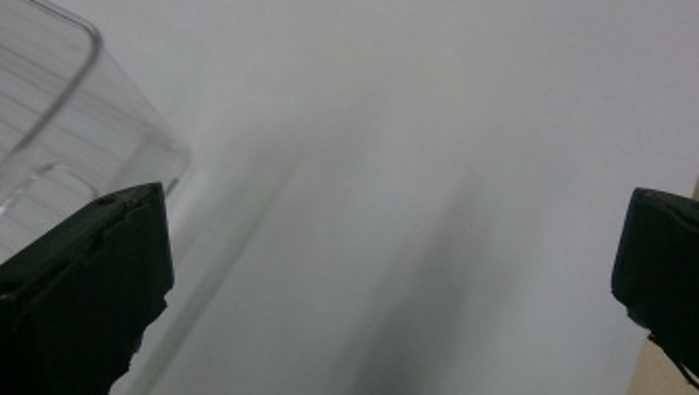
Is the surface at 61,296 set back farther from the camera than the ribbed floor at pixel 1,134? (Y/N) N
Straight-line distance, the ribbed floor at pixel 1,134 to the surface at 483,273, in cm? 21.4
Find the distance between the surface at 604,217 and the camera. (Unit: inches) 7.1
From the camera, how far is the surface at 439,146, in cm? 19.1
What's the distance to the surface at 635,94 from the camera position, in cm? 19.6
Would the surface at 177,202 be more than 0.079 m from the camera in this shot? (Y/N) Y
